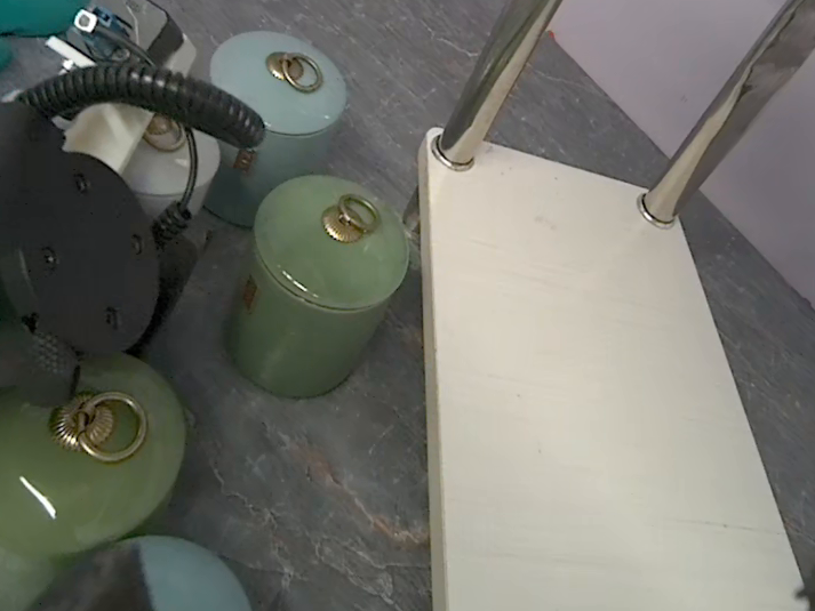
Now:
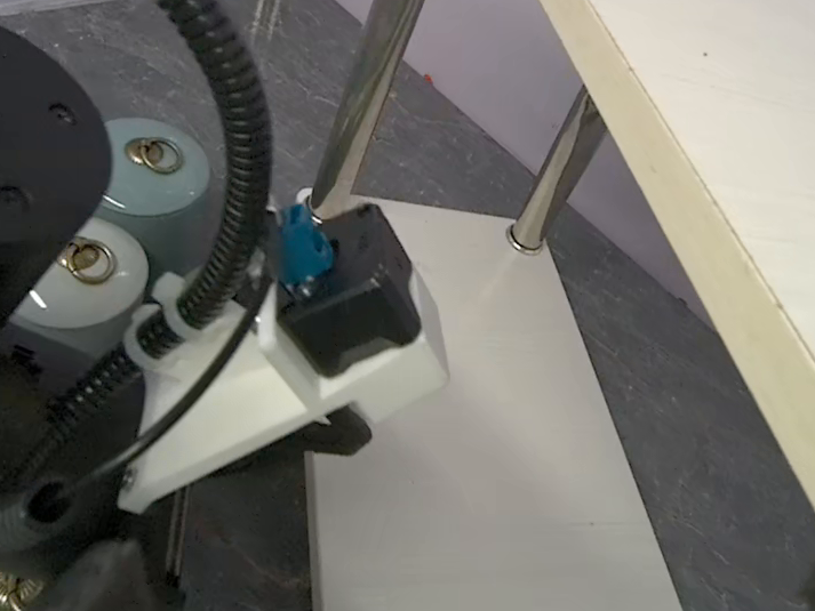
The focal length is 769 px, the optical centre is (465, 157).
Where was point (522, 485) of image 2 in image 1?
[652, 473]
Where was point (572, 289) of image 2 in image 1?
[701, 270]
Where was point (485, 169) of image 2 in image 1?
[607, 135]
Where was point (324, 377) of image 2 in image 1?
moved
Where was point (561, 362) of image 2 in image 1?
[693, 347]
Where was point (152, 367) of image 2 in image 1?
moved
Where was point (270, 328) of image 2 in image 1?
moved
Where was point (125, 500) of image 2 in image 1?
moved
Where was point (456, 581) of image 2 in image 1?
[582, 565]
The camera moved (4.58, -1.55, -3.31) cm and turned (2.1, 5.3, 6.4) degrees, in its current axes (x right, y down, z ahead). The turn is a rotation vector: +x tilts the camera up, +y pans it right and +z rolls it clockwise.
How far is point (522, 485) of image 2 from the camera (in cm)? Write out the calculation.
In image 1: (652, 473)
Lens distortion: small, but non-square pixels can throw off triangulation
Depth: about 44.3 cm
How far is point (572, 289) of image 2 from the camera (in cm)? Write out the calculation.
In image 1: (701, 270)
Lens distortion: small, but non-square pixels can throw off triangulation
Depth: about 69.0 cm
